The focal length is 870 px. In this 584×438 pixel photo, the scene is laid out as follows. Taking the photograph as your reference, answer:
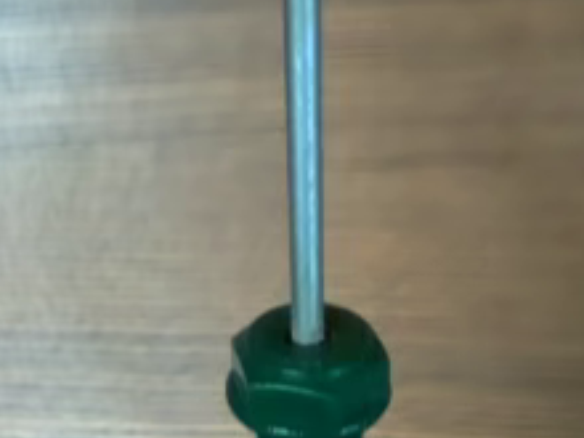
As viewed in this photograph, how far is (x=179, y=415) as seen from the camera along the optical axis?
205 millimetres

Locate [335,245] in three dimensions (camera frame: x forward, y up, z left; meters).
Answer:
(0.194, -0.006, -0.010)

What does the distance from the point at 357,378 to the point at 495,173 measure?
112 millimetres

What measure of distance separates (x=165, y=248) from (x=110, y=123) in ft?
0.099

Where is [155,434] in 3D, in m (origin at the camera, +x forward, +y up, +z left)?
(0.206, -0.051, 0.032)

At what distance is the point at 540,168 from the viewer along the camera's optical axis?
0.187m

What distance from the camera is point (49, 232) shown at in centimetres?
19.6

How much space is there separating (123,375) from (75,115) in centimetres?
6.1

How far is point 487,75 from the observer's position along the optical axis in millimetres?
183

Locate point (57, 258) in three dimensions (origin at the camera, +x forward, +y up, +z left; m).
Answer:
(0.197, -0.009, 0.053)

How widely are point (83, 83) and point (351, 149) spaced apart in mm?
60

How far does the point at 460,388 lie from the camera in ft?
0.656

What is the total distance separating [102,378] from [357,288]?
2.49 inches

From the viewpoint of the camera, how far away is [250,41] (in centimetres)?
18.4

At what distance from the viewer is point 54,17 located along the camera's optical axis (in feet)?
0.607

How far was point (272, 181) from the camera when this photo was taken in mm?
191

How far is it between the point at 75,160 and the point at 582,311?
4.68 inches

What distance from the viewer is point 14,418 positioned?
207 mm
